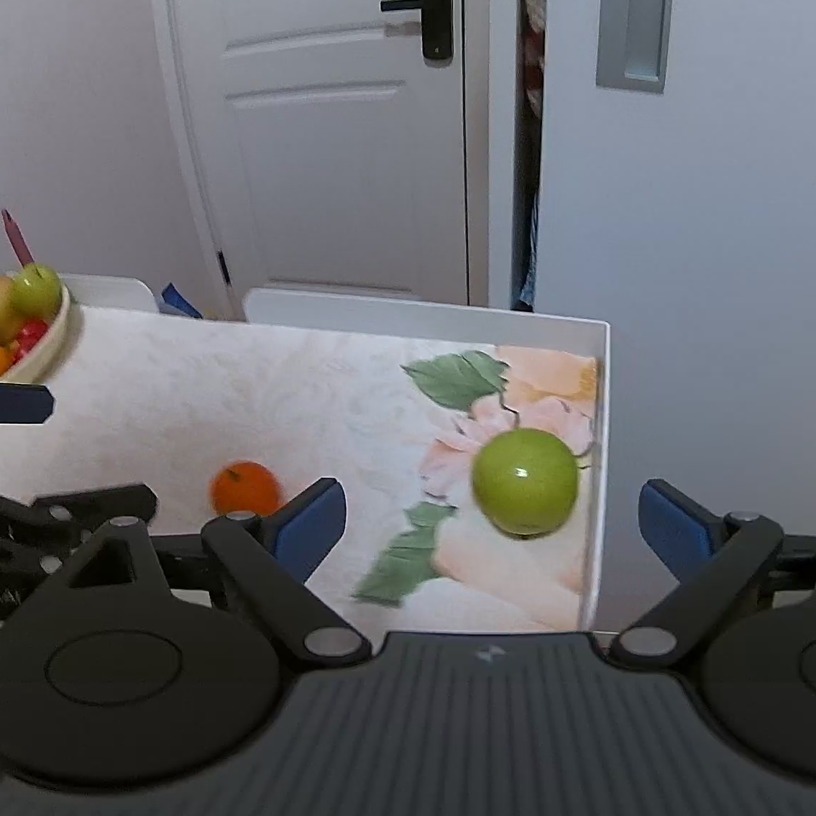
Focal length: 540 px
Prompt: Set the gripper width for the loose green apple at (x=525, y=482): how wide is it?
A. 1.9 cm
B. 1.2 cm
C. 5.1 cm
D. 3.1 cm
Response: C

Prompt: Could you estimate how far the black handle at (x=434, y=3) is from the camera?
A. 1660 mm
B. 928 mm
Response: B

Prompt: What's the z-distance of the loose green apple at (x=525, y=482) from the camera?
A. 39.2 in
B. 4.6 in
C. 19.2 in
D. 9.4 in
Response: D

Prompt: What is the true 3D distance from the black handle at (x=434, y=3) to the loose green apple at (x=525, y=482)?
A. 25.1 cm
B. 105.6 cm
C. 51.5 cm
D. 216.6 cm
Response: B

